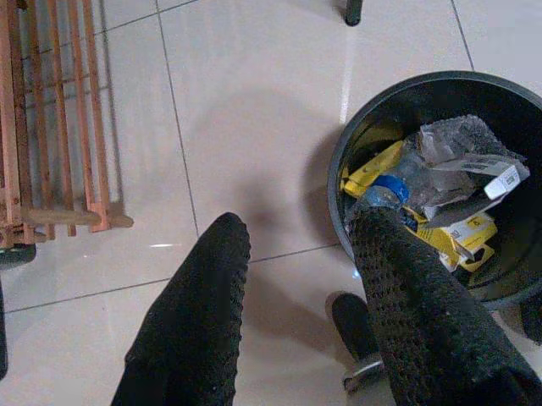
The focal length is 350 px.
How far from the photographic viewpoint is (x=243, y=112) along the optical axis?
65.6 cm

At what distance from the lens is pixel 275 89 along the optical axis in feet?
2.129

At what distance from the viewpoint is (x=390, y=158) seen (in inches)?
21.27

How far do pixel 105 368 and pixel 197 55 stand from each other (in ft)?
2.107

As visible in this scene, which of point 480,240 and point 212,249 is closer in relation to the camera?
point 212,249

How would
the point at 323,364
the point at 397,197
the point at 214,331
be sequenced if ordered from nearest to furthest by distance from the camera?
the point at 214,331 → the point at 397,197 → the point at 323,364

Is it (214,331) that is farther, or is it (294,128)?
(294,128)

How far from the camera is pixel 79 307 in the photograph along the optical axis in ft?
2.219

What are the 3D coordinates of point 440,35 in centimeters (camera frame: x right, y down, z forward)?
(30.3, -30.4, 61.0)

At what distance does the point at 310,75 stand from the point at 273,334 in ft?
1.588

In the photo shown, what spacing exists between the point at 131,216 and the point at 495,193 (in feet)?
1.990

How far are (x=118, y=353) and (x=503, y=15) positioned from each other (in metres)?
0.942

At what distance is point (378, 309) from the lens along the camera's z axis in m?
0.081

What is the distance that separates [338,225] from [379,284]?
1.026ft

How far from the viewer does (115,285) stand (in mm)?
666

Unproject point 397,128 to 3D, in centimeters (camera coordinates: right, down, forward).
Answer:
(18.6, -11.1, 50.7)

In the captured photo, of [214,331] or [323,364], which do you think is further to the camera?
[323,364]

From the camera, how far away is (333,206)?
1.280 feet

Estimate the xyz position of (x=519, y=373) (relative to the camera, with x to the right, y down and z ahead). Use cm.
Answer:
(3.9, 2.7, 5.3)

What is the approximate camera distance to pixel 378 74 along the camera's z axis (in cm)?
62.2

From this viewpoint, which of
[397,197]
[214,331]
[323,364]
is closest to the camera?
[214,331]

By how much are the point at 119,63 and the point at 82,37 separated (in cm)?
8.5

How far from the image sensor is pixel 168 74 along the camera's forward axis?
2.258 feet
